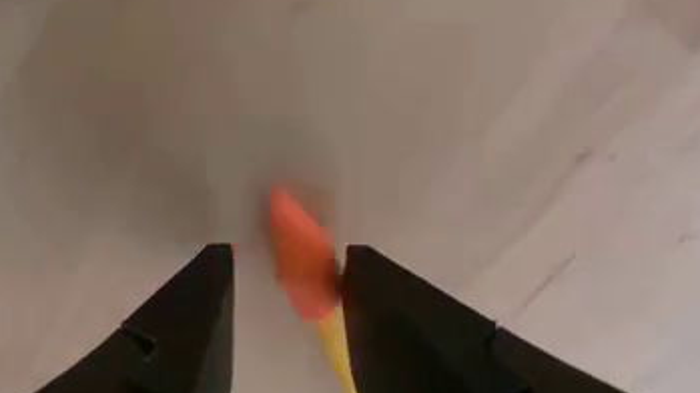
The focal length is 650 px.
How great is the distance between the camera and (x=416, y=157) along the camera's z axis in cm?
11.2

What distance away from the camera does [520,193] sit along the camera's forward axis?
123mm

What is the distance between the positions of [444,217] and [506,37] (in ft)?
0.108

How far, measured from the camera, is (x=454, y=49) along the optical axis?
105 millimetres

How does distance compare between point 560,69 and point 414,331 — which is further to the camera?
point 560,69

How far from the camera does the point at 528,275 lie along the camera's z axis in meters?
0.134

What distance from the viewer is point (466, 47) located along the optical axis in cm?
10.5

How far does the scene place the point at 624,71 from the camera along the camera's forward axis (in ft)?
0.383

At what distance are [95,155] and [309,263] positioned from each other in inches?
1.59

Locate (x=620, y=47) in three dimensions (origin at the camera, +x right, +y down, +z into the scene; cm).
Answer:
(4.3, -2.5, 11.4)

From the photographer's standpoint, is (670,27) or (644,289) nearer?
(670,27)

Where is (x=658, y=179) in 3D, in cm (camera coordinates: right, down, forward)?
(5.6, -0.3, 13.2)

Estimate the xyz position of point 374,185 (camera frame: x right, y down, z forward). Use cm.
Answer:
(0.4, -0.2, 11.3)

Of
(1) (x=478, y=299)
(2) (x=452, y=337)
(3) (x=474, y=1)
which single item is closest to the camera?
(2) (x=452, y=337)

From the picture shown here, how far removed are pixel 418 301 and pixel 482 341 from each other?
12 mm

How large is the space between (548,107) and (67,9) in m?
0.079

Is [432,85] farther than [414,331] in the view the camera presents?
Yes

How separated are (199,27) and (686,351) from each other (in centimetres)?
13.1

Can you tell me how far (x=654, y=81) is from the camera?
12.0 cm

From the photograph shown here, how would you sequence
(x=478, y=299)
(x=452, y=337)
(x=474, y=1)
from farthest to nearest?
(x=478, y=299) > (x=474, y=1) > (x=452, y=337)

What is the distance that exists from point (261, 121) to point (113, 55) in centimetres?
2.5

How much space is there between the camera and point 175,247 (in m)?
0.107

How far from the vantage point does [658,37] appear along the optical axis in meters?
0.115
